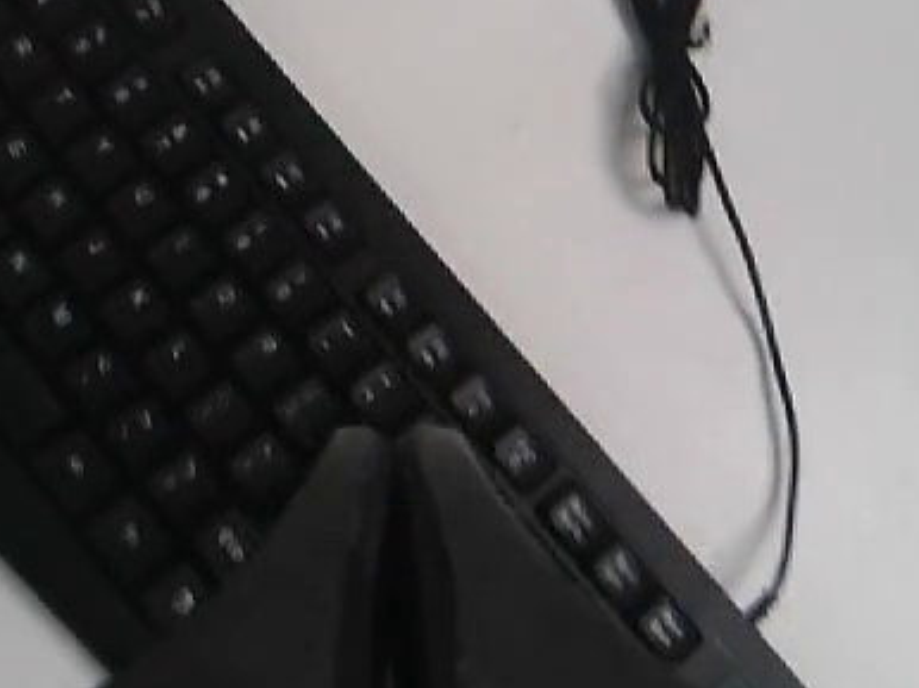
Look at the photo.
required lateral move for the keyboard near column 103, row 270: left
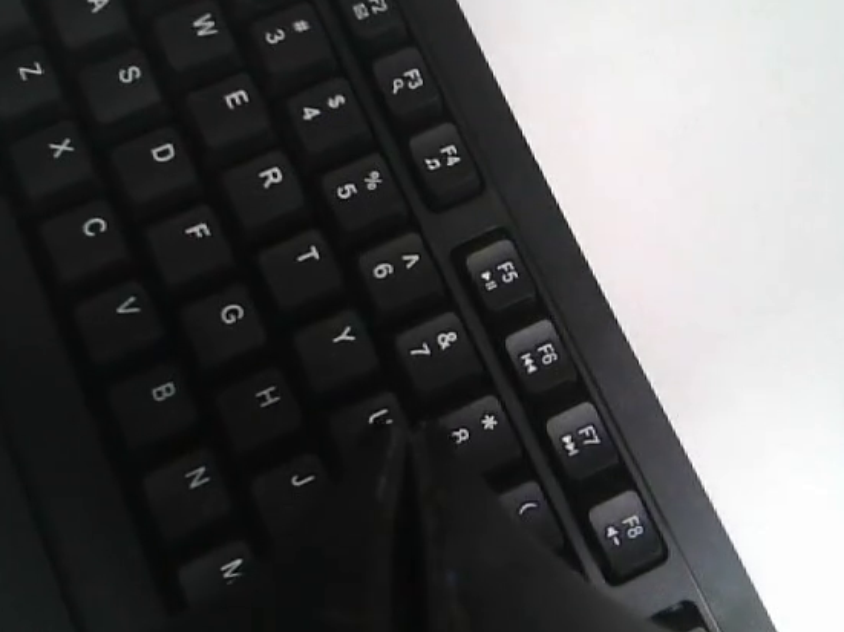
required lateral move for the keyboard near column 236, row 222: left
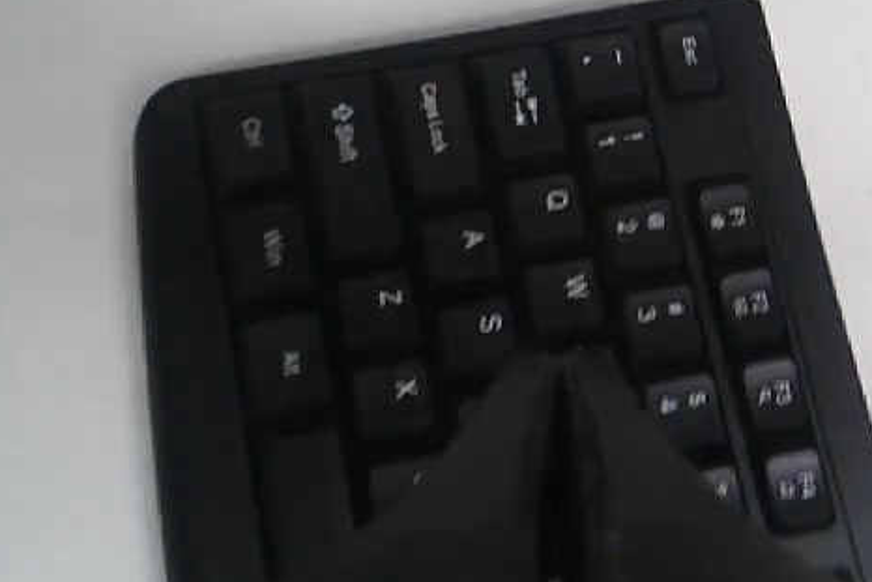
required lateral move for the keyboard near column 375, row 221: left
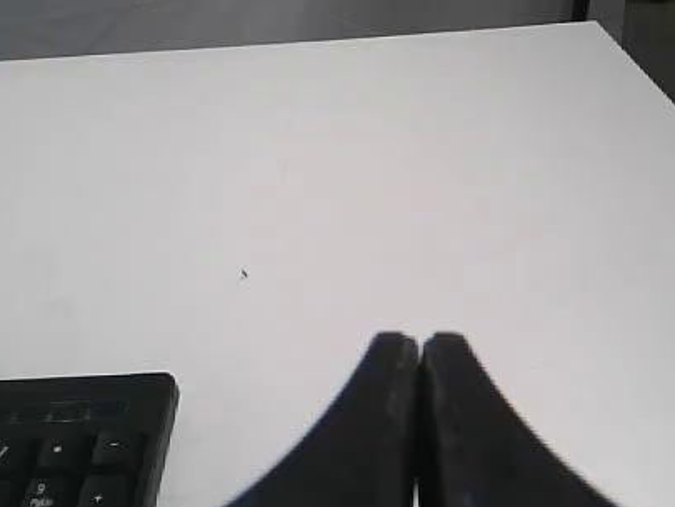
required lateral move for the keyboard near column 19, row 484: left
